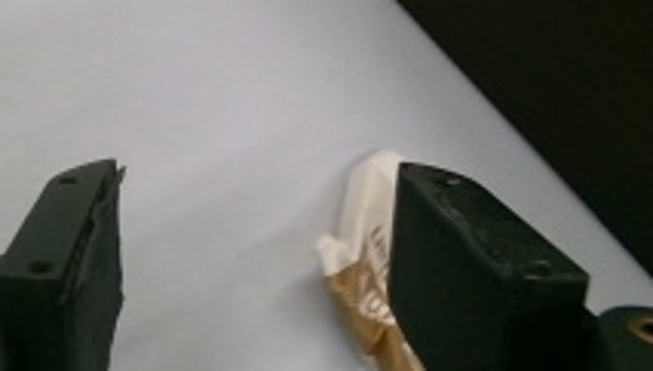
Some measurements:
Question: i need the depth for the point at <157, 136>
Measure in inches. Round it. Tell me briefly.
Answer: Roughly 6 in from the viewpoint.

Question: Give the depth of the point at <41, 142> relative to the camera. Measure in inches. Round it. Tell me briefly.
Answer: 6 in.

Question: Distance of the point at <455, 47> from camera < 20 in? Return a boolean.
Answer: true

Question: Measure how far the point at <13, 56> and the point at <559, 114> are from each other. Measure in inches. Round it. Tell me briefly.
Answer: It's about 5 in.

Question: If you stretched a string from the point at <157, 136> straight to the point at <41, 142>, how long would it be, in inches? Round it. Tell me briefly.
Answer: Best guess: 1 in.

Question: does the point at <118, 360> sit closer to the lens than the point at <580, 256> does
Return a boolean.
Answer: true

